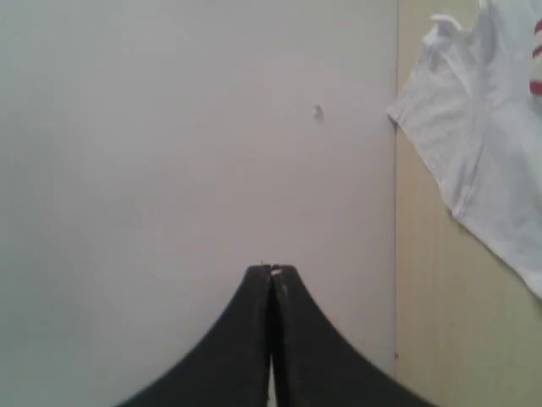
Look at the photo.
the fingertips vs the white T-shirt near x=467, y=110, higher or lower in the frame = lower
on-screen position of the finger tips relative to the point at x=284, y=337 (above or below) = above
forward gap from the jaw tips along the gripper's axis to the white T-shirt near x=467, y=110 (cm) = 38
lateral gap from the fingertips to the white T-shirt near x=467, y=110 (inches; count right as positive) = 9
